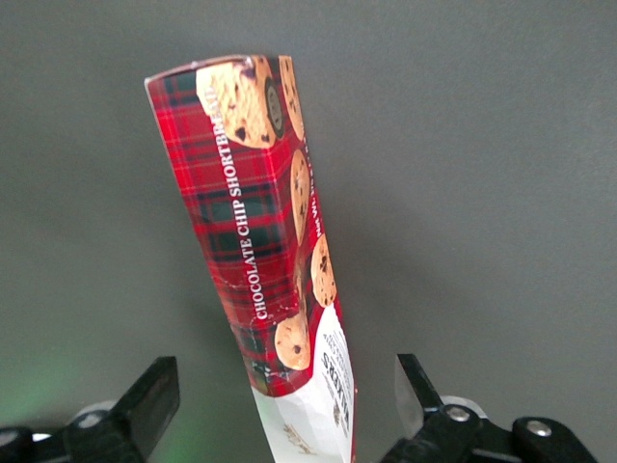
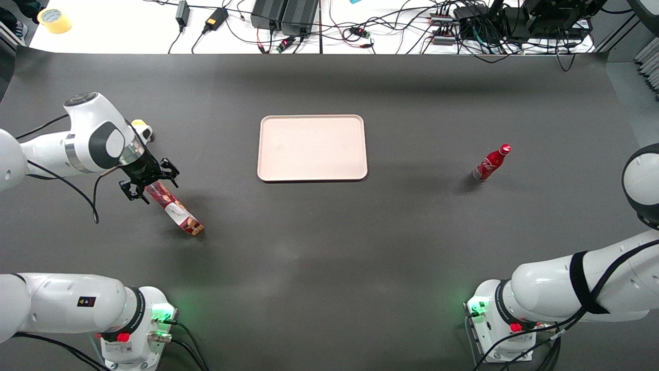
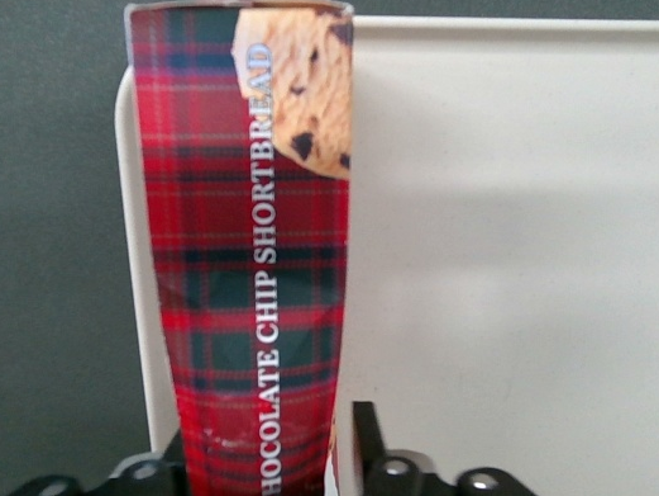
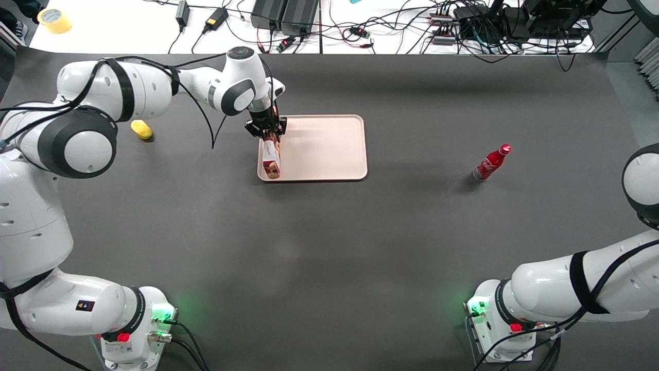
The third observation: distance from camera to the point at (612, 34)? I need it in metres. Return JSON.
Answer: {"estimate_m": 0.186}
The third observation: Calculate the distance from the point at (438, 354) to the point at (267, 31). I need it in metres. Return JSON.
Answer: {"estimate_m": 0.155}
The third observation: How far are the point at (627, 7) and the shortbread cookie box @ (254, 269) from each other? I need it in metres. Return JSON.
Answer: {"estimate_m": 0.177}
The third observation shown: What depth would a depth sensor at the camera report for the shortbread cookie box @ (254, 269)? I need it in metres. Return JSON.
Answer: {"estimate_m": 0.100}
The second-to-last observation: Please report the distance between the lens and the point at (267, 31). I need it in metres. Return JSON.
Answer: {"estimate_m": 0.089}
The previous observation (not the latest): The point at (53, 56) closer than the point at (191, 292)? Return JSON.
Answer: {"estimate": false}
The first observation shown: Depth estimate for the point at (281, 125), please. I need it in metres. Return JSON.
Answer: {"estimate_m": 0.155}
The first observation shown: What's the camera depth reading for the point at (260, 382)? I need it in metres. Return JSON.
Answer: {"estimate_m": 0.174}
